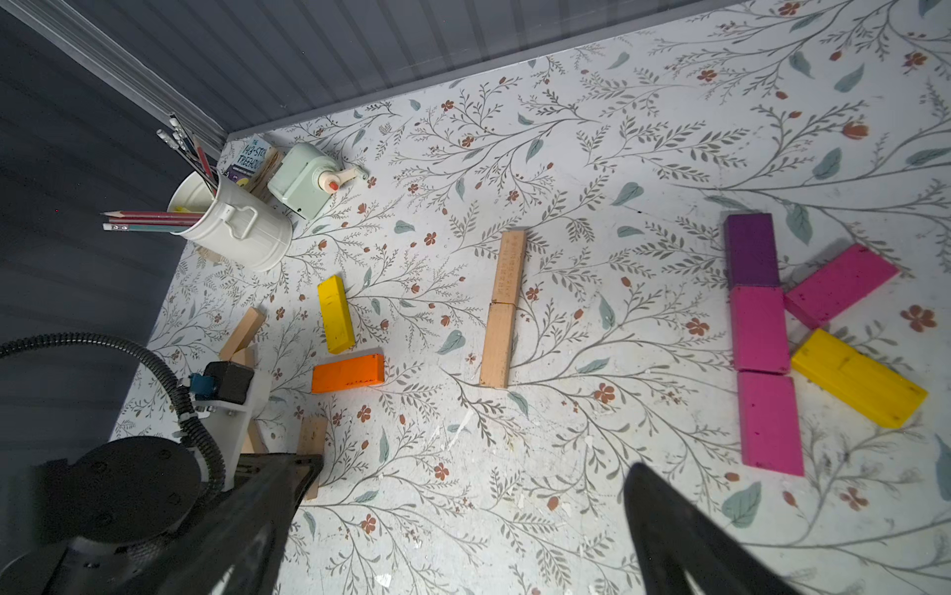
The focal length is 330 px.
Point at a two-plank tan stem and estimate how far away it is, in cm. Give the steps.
Position in the image: (501, 308)
Endpoints: (492, 388), (515, 229)
Span in pixels = √((515 − 492)² + (388 − 229)²) = 161 px
Actual span ≈ 15.3 cm
Depth = focal length × actual span / span in pixels = 330 × 15.3 / 161 = 31.4 cm
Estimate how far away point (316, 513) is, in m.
0.35
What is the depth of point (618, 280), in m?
0.31
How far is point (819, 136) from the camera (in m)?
0.29
